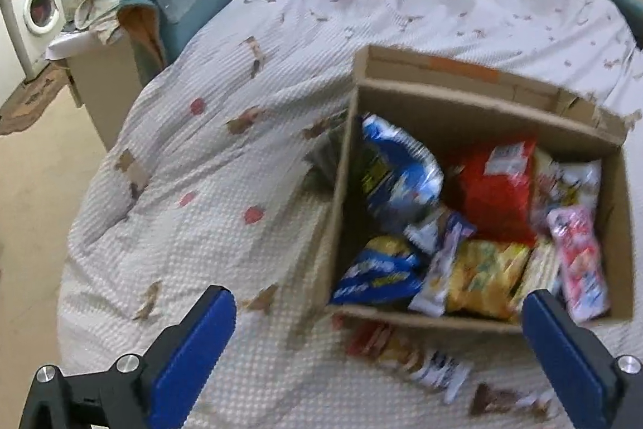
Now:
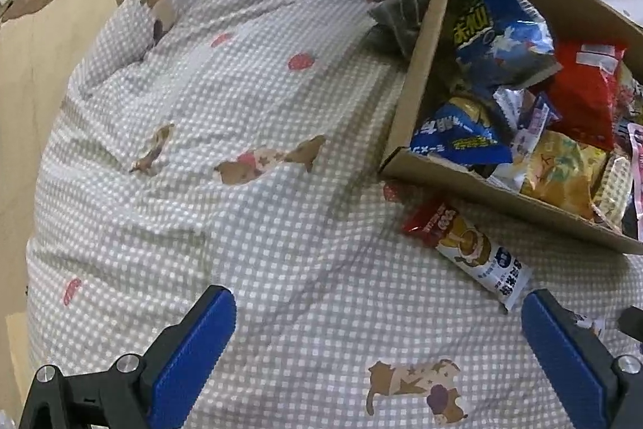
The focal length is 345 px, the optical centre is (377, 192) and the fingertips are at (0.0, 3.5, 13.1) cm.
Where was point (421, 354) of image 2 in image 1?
out of view
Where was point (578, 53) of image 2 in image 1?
[486, 163]
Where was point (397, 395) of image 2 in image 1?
out of view
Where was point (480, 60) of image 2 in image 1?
[384, 208]
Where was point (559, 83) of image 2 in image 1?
[470, 198]
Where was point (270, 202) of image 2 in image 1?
[242, 344]
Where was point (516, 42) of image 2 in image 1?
[407, 190]
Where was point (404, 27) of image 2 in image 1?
[333, 169]
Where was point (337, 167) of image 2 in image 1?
[290, 308]
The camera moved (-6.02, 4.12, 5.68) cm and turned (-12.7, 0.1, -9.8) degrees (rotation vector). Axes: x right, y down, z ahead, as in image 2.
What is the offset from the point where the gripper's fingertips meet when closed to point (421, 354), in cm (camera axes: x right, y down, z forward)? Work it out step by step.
Same point in image 1: out of view, so can't triangulate
Estimated depth ≈ 20.4 cm
Right of the camera ≈ 2.8 cm
Down from the camera ≈ 10.5 cm
Offset = (right, down, depth) - fingertips = (2.8, 10.5, 20.4) - (0.0, 3.5, 13.1) = (2.8, 7.0, 7.3) cm
Would the fingertips close on that exact spot? no
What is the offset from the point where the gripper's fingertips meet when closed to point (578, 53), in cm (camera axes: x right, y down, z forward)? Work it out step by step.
Same point in image 1: (486, 163)
Lens distortion: too large to triangulate
Estimated depth ≈ 24.0 cm
Right of the camera ≈ 17.1 cm
Down from the camera ≈ -11.8 cm
Offset = (right, down, depth) - fingertips = (17.1, -11.8, 24.0) - (0.0, 3.5, 13.1) = (17.1, -15.3, 10.9) cm
Would the fingertips close on that exact spot? no
